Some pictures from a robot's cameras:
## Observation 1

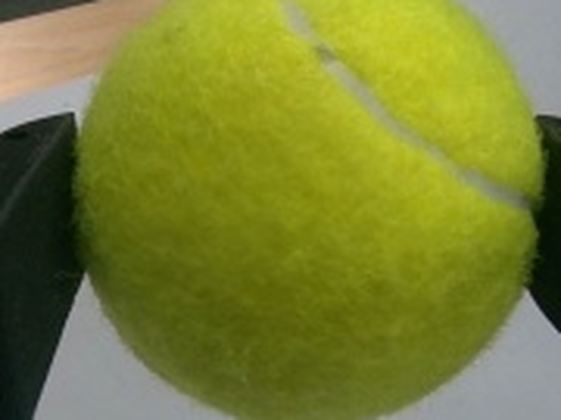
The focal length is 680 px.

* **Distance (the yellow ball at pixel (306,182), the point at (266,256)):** 10 mm
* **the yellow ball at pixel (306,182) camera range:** 81 mm
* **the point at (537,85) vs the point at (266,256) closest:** the point at (266,256)
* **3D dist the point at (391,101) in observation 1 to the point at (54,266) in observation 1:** 51 mm
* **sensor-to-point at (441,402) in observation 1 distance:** 278 mm
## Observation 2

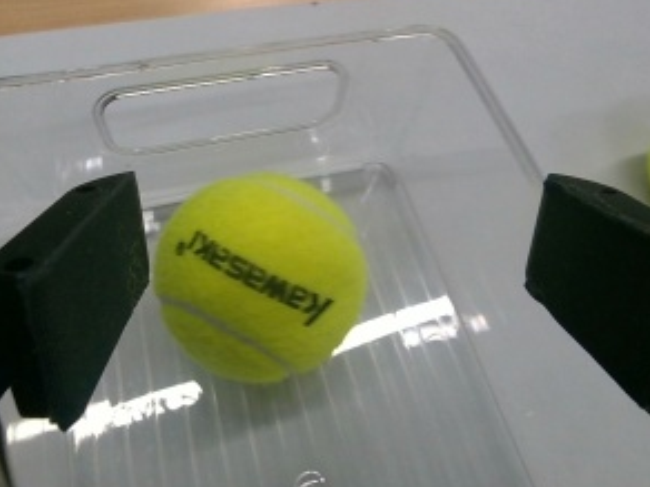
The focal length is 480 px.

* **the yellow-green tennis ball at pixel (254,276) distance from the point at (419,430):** 91 mm
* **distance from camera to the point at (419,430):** 177 mm
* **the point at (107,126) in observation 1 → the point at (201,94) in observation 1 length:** 17 mm
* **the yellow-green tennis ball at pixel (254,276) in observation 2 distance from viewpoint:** 133 mm
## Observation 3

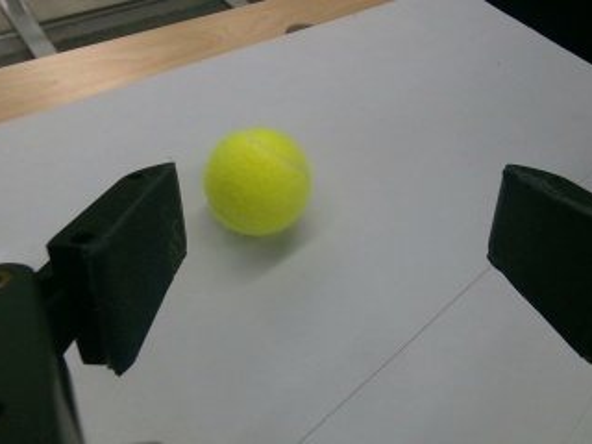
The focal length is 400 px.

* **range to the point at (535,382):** 231 mm
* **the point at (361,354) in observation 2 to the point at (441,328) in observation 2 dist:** 36 mm
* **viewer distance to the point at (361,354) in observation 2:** 187 mm
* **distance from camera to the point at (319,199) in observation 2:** 148 mm
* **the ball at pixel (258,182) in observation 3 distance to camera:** 223 mm
